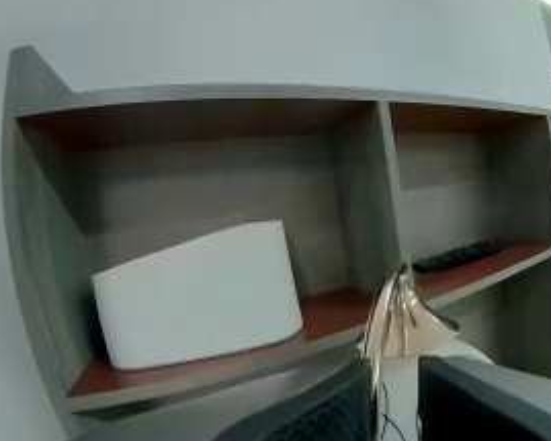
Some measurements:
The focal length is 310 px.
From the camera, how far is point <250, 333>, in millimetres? 262mm
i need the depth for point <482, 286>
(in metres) 0.291m
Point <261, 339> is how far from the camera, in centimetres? 26.2cm
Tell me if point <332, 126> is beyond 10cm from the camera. yes
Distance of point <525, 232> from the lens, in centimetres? 39.8cm
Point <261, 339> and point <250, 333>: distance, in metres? 0.010m
